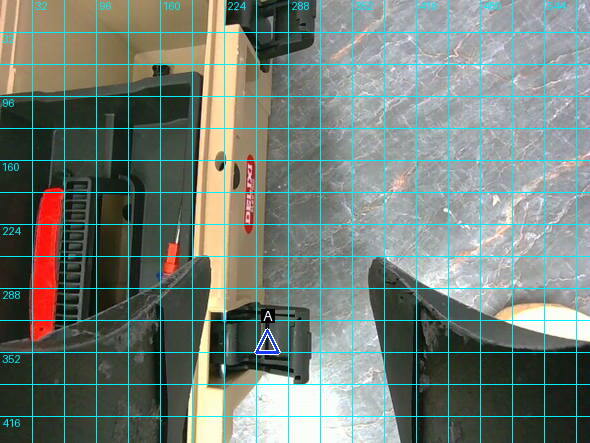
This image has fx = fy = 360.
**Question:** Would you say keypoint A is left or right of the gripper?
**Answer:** Left, I think.

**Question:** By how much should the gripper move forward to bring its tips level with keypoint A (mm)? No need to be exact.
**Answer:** Around 25 millimetres to go.

